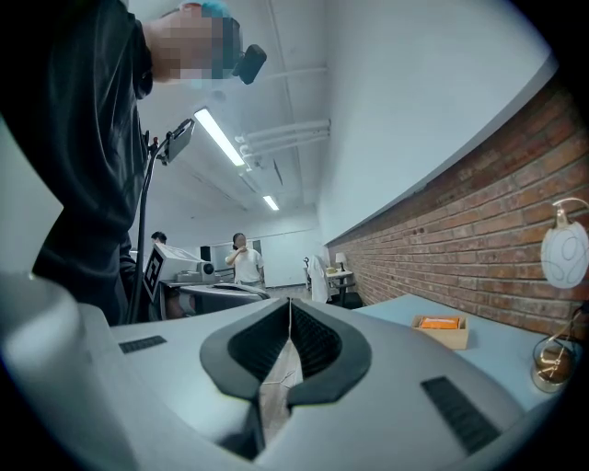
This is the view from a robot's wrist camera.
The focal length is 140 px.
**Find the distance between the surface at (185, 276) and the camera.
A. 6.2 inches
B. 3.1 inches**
A.

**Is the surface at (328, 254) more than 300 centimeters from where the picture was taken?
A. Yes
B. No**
A.

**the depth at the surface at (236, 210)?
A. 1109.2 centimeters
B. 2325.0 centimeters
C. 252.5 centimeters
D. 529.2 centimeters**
D.

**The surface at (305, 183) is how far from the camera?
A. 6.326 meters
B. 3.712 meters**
B.

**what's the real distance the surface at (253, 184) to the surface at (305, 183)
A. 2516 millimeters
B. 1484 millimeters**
B.

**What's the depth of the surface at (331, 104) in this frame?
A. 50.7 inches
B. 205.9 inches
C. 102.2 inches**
A.

